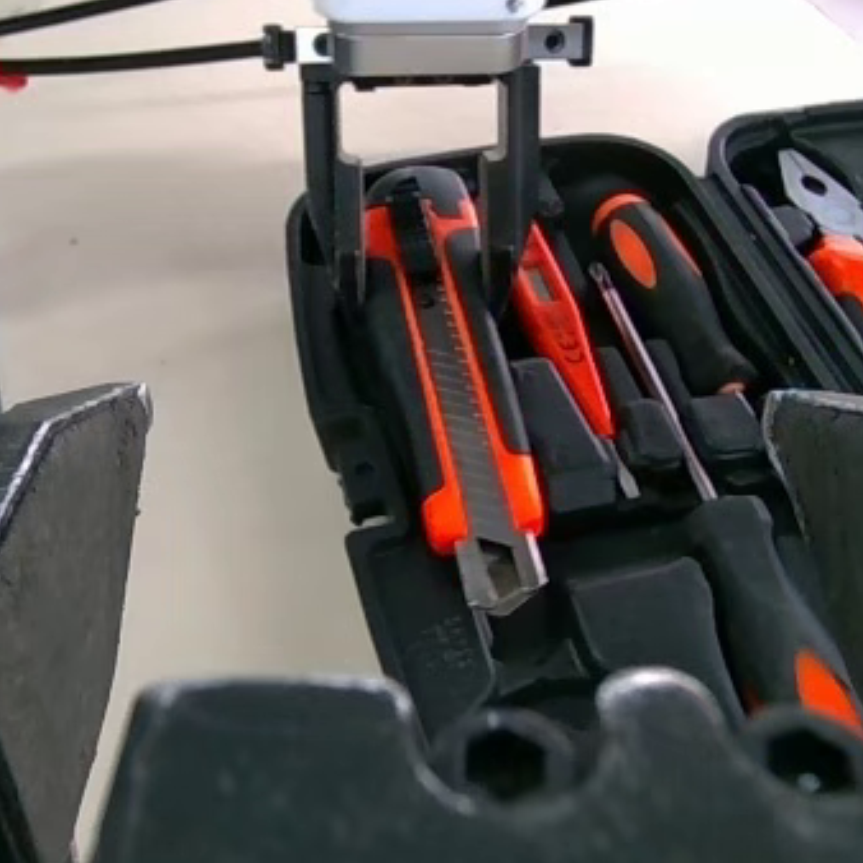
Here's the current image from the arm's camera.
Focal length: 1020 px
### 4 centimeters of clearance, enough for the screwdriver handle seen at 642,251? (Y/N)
Y

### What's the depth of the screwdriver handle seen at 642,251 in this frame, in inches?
12.3 inches

